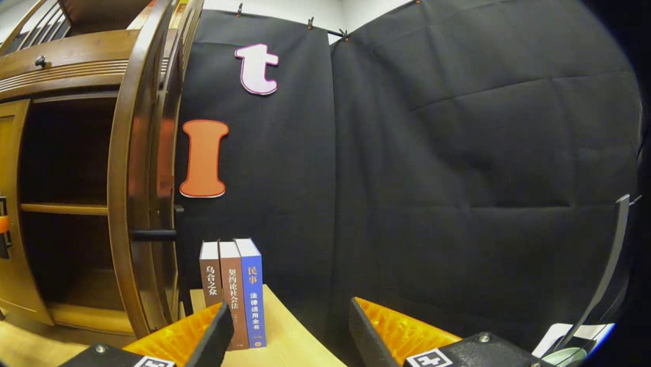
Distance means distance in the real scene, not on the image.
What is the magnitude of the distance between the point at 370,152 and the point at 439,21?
2.222ft

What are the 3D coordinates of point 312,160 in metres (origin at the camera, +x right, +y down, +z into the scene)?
(-0.053, -0.116, 1.087)

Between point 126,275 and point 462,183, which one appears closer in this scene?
point 126,275

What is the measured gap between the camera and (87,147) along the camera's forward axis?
0.509 meters

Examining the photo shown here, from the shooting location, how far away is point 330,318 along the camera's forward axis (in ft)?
3.444

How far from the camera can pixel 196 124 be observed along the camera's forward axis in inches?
34.25

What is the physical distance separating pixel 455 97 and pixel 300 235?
847 mm

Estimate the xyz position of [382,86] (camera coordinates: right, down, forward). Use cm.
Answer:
(25.3, -45.5, 96.4)

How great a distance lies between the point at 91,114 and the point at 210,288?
539mm

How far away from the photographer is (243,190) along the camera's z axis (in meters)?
0.955

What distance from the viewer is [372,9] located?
1643mm

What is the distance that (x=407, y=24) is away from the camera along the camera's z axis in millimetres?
813

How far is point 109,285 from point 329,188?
3.128 feet

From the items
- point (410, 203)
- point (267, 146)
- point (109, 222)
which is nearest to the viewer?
point (109, 222)

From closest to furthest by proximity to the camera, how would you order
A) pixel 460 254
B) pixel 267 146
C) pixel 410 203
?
pixel 460 254
pixel 410 203
pixel 267 146

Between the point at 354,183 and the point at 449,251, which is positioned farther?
the point at 354,183

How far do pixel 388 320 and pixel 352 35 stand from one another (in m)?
1.459

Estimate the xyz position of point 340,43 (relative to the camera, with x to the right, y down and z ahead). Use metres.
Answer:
(0.122, -0.908, 1.238)

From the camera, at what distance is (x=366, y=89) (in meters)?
1.058

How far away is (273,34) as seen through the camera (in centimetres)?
104.9

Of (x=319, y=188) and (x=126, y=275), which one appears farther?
(x=319, y=188)

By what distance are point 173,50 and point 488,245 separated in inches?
35.63

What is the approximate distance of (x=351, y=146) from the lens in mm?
1108
